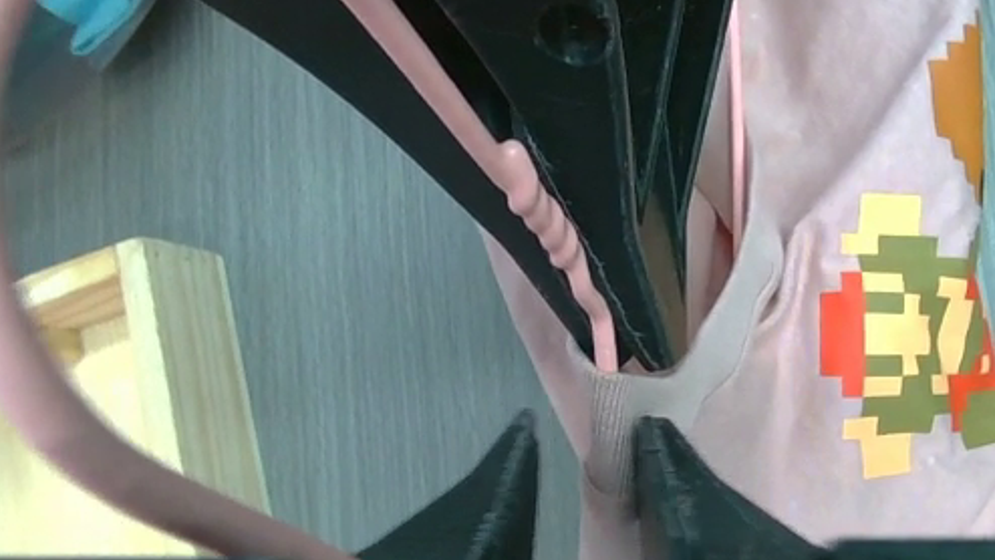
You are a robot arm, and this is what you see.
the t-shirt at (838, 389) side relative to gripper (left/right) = right
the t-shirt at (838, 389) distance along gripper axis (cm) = 7.0
